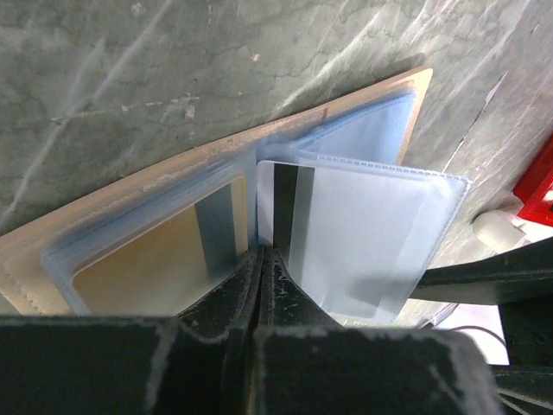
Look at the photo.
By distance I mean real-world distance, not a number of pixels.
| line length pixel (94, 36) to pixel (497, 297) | 17.3 centimeters |
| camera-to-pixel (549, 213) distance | 43.8 centimeters |
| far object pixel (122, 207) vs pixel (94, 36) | pixel (122, 207) |
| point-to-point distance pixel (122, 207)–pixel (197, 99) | 3.5 centimeters |
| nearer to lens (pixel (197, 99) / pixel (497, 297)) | pixel (197, 99) |
